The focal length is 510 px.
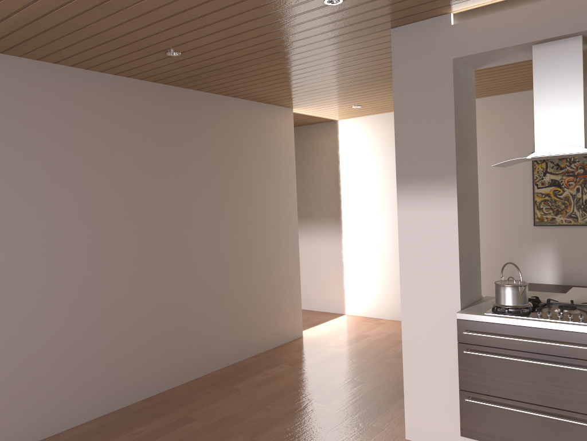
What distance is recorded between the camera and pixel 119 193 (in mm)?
4145

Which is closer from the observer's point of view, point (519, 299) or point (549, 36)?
point (549, 36)

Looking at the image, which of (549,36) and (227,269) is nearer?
(549,36)

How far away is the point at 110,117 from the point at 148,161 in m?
0.49

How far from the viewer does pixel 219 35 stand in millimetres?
3264

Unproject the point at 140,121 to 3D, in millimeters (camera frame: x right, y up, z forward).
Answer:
(-1295, 838, 4310)

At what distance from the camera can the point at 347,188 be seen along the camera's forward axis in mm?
6989

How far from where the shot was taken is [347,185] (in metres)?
7.00

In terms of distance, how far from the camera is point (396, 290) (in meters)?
6.62

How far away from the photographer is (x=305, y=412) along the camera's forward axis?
12.8 ft

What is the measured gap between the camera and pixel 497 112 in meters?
5.73

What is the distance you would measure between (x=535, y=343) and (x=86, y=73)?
363 cm

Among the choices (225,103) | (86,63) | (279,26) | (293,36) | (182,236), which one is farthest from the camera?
(225,103)

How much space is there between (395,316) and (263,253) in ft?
7.19

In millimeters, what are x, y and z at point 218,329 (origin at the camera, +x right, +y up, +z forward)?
(-740, -1072, 4989)

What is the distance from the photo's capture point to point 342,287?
7136 millimetres

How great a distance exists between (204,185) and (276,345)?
2020 mm

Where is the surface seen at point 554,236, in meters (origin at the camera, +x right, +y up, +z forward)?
(2.80, -0.17, 5.44)

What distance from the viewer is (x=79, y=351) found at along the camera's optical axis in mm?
3859

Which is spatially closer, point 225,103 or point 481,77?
point 481,77

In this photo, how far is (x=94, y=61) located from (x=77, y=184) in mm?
921

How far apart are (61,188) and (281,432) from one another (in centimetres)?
238

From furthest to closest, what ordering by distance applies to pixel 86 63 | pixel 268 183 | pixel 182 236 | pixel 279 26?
pixel 268 183 > pixel 182 236 > pixel 86 63 > pixel 279 26
